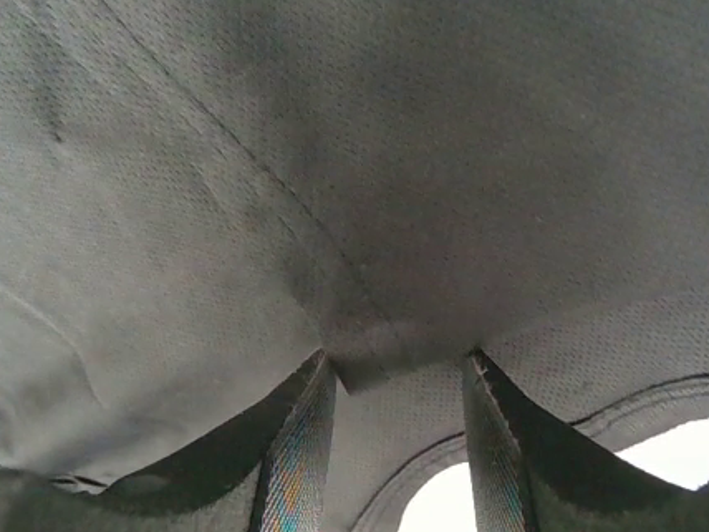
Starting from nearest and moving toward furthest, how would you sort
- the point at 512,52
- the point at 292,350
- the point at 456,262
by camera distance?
the point at 512,52, the point at 456,262, the point at 292,350

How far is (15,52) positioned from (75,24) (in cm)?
1.6

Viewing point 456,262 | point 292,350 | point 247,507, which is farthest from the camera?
point 292,350

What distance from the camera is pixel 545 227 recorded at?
11.7 centimetres

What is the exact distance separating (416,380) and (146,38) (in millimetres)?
95

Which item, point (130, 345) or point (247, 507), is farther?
point (130, 345)

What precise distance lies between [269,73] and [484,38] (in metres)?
0.037

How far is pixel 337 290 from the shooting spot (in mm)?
145

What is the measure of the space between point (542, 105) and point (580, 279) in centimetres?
3.8

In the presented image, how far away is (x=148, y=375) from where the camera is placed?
193mm

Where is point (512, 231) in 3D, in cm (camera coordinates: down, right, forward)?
(-0.6, 3.0, 12.0)

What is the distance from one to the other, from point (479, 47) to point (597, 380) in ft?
0.268

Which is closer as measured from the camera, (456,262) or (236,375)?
(456,262)

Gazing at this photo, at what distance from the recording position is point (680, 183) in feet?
0.339

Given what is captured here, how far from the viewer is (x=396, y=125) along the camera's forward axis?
0.111 metres

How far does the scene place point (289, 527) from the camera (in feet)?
0.308

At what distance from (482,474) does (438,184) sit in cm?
5.1

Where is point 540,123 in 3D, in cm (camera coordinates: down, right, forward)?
(-2.3, 3.0, 10.3)

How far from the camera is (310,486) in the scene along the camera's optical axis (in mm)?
107

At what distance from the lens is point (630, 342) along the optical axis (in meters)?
0.131

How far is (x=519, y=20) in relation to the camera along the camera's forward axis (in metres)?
0.093

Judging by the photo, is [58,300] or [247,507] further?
[58,300]

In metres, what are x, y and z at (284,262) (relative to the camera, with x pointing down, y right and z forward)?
(-0.001, -0.015, 0.143)
